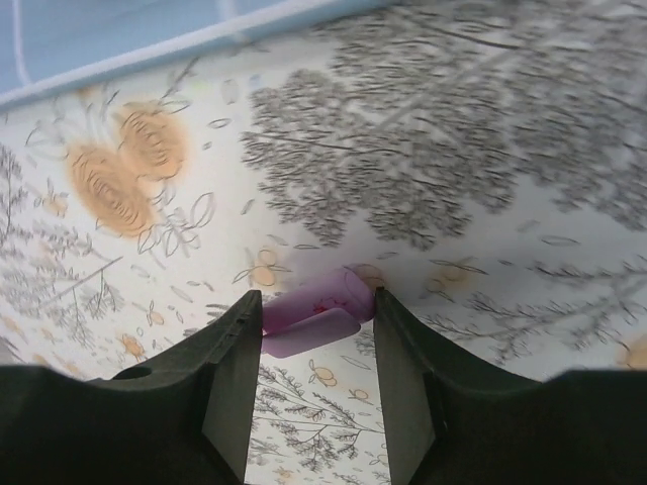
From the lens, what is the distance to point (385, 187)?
0.408 ft

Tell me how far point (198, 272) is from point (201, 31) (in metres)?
0.111

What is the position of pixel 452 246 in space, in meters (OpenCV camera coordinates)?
(0.041, 0.000, 0.127)

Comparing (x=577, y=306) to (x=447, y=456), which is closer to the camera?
(x=447, y=456)

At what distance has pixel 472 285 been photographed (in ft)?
0.436

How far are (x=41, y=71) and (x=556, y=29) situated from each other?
14.6 cm

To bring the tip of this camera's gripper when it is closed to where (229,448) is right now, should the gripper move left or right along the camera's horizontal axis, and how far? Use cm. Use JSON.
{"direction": "left", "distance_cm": 2.1}

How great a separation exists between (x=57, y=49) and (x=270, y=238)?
0.297 feet

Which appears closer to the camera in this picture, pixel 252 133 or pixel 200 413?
pixel 200 413

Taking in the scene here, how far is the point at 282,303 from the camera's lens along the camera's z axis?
0.449 ft

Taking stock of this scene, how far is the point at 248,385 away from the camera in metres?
0.115

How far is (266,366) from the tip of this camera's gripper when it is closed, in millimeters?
77

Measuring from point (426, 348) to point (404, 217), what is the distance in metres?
0.050

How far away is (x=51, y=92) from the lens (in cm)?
13.1

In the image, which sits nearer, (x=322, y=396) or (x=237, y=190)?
(x=237, y=190)

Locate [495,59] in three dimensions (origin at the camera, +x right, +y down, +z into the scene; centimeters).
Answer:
(4.1, -4.5, 9.4)

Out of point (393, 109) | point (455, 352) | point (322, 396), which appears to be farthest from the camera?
point (322, 396)

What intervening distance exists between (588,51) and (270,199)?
0.100m

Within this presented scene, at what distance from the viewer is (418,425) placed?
8.0cm

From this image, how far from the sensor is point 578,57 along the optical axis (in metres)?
0.088

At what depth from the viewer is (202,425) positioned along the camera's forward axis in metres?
0.072

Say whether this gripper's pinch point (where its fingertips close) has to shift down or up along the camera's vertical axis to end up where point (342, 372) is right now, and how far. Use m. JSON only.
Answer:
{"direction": "down", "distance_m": 0.040}

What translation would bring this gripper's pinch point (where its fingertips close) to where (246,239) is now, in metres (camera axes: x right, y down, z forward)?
(-0.030, -0.022, 0.010)

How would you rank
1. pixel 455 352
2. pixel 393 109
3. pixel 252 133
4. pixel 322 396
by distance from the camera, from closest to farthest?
pixel 455 352
pixel 393 109
pixel 252 133
pixel 322 396

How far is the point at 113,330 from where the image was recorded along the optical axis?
247mm

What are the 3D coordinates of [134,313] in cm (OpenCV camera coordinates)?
(-10.8, 3.8, 22.5)

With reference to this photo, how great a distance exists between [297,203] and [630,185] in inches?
3.77
